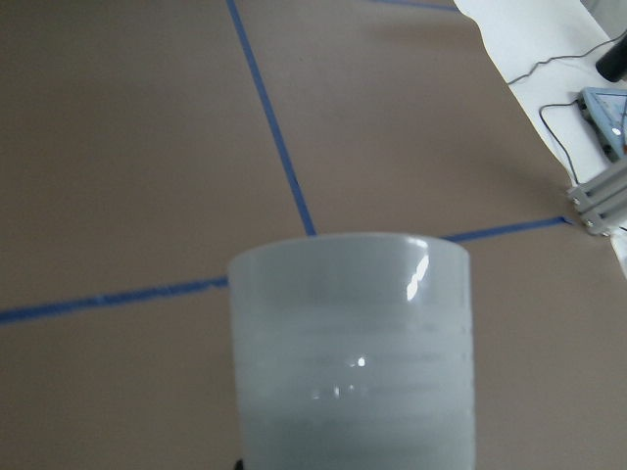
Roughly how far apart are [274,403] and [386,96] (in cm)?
51.0

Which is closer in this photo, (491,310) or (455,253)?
(455,253)

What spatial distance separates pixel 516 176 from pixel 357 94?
0.753 feet

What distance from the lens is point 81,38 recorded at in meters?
0.44

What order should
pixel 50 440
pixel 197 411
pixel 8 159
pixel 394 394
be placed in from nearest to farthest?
1. pixel 394 394
2. pixel 50 440
3. pixel 197 411
4. pixel 8 159

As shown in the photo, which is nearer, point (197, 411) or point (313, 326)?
point (313, 326)

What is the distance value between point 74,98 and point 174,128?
8.9 cm

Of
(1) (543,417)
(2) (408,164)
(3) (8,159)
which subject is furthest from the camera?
(2) (408,164)

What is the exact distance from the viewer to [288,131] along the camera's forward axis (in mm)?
478

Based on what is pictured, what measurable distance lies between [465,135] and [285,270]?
1.747 feet

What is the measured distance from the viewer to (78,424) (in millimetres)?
291

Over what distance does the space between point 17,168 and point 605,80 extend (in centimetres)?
118.1

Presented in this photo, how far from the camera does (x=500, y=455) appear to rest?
0.39 metres

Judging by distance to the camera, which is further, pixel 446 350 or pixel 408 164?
pixel 408 164

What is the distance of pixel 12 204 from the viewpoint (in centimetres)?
34.3

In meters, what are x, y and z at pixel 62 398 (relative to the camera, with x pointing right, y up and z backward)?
(-0.165, -0.108, -0.295)

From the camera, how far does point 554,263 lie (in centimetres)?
52.3

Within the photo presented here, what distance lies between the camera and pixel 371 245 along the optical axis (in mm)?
106

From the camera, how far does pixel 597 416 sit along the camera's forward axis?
441 mm

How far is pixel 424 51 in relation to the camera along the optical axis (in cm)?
64.3

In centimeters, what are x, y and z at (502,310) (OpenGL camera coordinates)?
(19.1, -7.9, -46.2)

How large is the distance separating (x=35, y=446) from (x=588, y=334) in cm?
51.4

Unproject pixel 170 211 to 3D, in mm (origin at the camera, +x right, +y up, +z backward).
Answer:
(-122, 19, -386)
